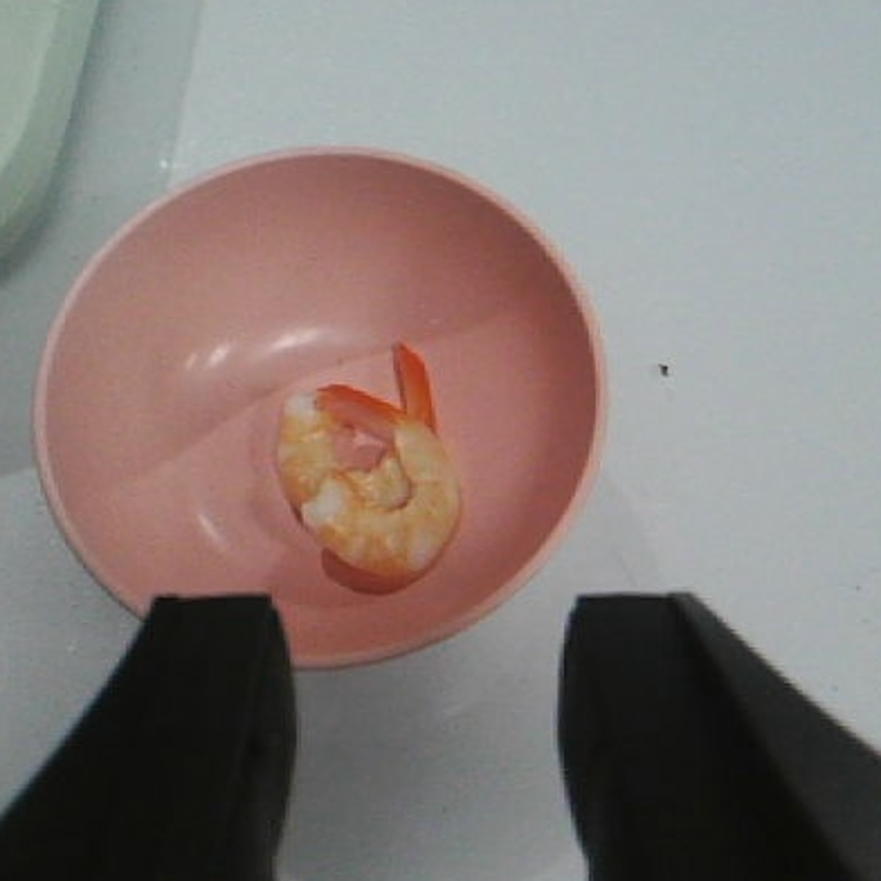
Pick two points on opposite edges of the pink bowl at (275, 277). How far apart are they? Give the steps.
Real span ≈ 13.4 cm
Edges: (58, 315), (586, 486)
Apparent span = sqrt((586 - 58)^2 + (486 - 315)^2) = 555 px
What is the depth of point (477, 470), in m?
0.301
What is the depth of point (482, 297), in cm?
30.8
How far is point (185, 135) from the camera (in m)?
0.370
